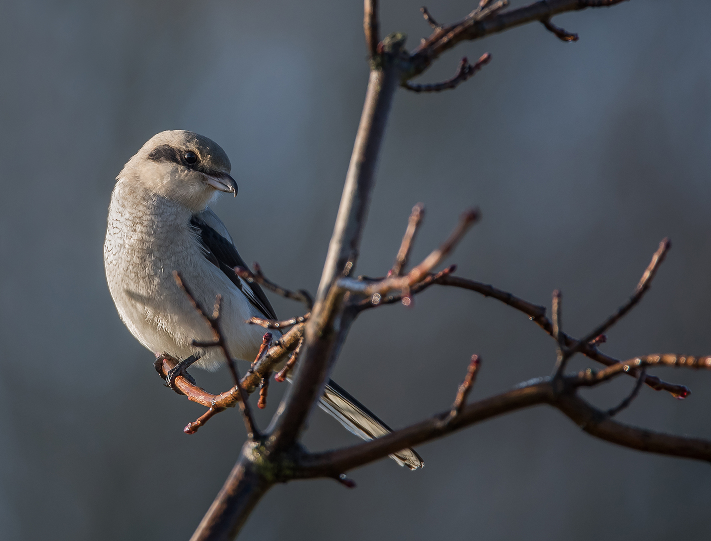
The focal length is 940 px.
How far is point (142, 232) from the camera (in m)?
0.427
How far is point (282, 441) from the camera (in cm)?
25.6
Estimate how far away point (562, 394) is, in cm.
24.4
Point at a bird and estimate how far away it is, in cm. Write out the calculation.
Position in the image: (203, 264)
Opposite edges: (124, 167), (411, 468)
Span in pixels = sqrt((411 - 124)**2 + (468 - 167)**2) = 416 px
True span ~ 19.5 cm
Distance from the camera = focal length * true span / span in pixels = 940 * 19.5 / 416 = 44.1 cm
